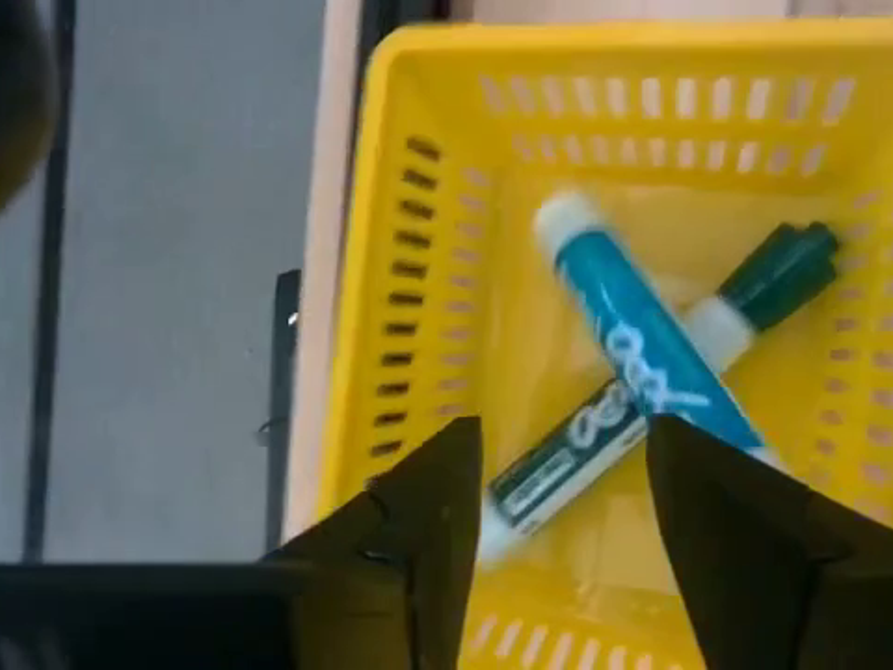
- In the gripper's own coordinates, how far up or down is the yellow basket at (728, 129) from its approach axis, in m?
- Up: 0.054 metres
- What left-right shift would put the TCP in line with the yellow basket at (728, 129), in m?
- Right: 0.036 metres
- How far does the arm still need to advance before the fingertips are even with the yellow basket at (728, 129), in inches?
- Around 1.6 inches
